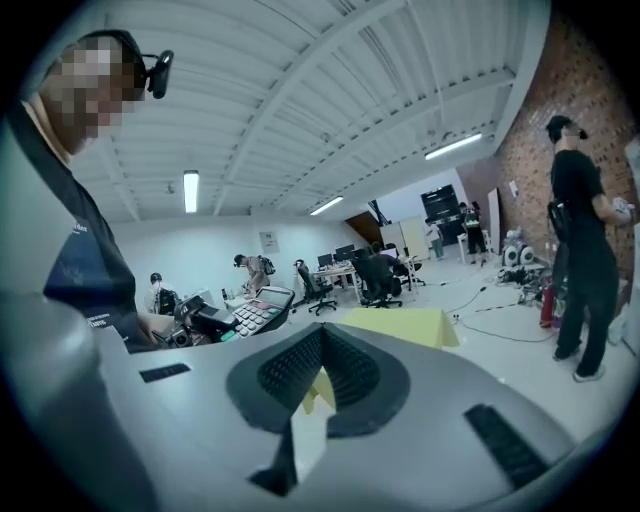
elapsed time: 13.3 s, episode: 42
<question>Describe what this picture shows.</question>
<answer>A fisheye view from a gripper shows several people in a bright workspace with desks, office chairs and a brick wall, and a person in a dark top close by on the left.</answer>
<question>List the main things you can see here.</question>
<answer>People, office chairs, desks, monitors, cables, ceiling lights, brick wall, gripper</answer>
<question>Estimate depth: the spot at pixel column 382, row 159. (Unit: centimetres) Digits only.</question>
<answer>314</answer>
<question>Is the spot at pixel column 218, row 237 at less than 200 centimeters from the camera?</question>
<answer>No.</answer>
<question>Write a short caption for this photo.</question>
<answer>People at work in a white-ceilinged room</answer>
<question>Can you tell how far the point at column 400, row 325 is from the camera in centimetres? Digits only.</question>
<answer>74</answer>
<question>In terms of distance from the camera, by what margin does the spot at pixel column 348, row 269 exceed the spot at pixel column 393, row 299 in centimetres? Digits only.</question>
<answer>66</answer>
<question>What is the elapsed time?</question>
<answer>13.3 s</answer>
